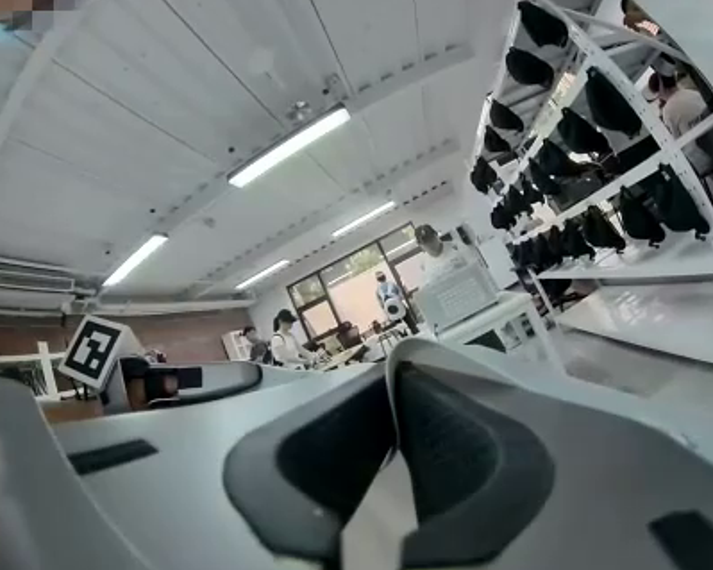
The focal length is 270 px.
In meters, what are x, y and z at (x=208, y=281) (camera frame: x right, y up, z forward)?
(-2.796, 0.000, 4.952)

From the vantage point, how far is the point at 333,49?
1639mm

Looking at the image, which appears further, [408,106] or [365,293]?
[365,293]

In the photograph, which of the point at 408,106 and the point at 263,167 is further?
the point at 408,106

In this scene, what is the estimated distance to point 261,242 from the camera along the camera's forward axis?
15.418 ft

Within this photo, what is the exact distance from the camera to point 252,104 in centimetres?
191.2

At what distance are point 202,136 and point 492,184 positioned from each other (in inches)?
102.89

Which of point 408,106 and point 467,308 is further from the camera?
point 408,106

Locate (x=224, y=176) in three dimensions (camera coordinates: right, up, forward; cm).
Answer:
(-144.9, 111.2, 266.2)

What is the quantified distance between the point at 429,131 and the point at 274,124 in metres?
2.167

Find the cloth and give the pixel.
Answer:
(369, 529)

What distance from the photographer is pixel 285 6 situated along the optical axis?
1.182 meters

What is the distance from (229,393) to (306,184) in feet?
11.817

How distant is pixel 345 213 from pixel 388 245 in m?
1.031

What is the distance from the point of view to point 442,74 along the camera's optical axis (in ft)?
6.862

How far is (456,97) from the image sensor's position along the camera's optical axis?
8.720ft

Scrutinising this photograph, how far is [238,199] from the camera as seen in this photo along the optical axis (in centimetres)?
317.6

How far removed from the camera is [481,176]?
2153mm
